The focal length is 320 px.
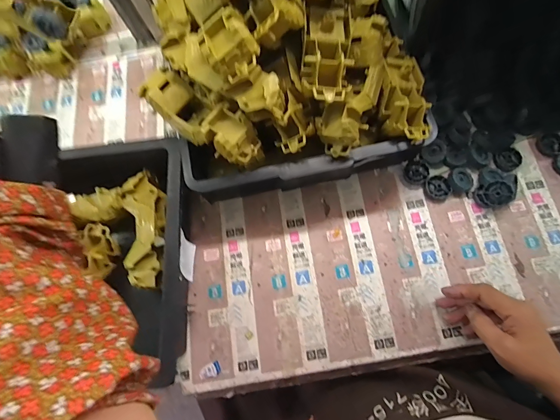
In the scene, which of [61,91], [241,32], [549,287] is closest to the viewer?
[241,32]

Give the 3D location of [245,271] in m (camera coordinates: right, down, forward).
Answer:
(-0.050, 0.092, 0.478)

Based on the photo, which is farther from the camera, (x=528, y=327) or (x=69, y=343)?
(x=528, y=327)

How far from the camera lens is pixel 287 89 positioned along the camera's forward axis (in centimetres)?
39.6

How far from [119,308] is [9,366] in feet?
0.272

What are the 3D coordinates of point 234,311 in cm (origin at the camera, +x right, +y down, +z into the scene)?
(-6.5, 14.8, 46.2)

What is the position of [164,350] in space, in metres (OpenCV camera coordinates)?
(-0.131, 0.160, 0.368)

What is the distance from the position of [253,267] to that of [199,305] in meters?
0.094

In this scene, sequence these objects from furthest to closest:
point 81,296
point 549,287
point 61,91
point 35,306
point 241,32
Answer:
point 61,91 > point 549,287 > point 241,32 > point 81,296 > point 35,306

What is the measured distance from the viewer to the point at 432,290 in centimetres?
44.8

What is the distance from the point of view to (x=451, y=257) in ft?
1.502

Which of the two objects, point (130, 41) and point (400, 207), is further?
point (130, 41)

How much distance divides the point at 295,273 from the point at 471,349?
0.869 ft

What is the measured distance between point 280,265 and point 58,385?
0.319 metres

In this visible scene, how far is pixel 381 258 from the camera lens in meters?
0.470

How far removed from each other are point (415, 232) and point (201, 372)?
37.0cm

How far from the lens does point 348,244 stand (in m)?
0.478

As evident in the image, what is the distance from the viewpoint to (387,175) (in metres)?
0.506

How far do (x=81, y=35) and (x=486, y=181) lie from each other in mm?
755

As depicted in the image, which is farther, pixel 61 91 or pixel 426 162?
pixel 61 91

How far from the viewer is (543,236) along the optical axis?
1.480ft

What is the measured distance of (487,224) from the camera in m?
0.464

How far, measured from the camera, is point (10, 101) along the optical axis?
61.9cm
